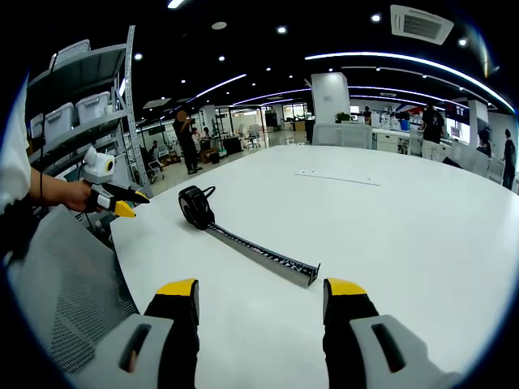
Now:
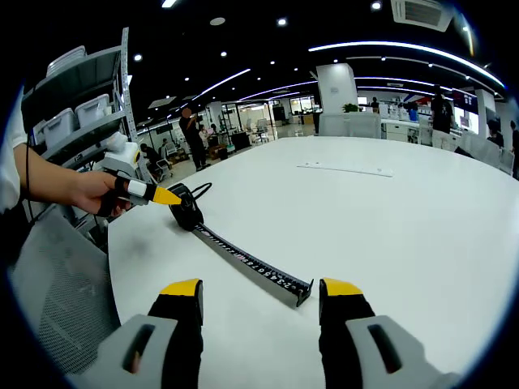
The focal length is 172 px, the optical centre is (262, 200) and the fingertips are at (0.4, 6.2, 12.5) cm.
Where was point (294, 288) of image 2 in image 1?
[305, 271]
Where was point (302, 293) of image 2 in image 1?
[312, 274]
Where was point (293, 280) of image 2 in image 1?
[304, 266]
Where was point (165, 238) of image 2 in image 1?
[178, 236]
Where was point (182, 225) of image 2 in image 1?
[195, 224]
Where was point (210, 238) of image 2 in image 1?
[225, 236]
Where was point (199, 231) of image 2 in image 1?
[213, 229]
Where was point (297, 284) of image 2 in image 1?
[307, 268]
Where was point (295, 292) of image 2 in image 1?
[307, 274]
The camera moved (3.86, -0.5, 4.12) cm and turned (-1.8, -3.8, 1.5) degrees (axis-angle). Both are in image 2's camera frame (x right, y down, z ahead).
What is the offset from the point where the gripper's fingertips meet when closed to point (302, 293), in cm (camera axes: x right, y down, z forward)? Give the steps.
Same point in image 1: (312, 274)
Lens distortion: too large to triangulate
Depth ≈ 14.6 cm
Right of the camera ≈ 3.9 cm
Down from the camera ≈ 9.1 cm
Offset = (right, down, depth) - fingertips = (3.9, 9.1, 14.6) - (0.4, 6.2, 12.5) = (3.5, 2.9, 2.1) cm
Between the fingers? no
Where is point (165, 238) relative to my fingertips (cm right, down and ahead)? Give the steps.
Same point in image 1: (178, 236)
Lens distortion: too large to triangulate
Depth ≈ 30.2 cm
Right of the camera ≈ -19.5 cm
Down from the camera ≈ 7.8 cm
Offset = (right, down, depth) - fingertips = (-19.5, 7.8, 30.2) - (0.4, 6.2, 12.5) = (-19.9, 1.6, 17.7) cm
Between the fingers? no
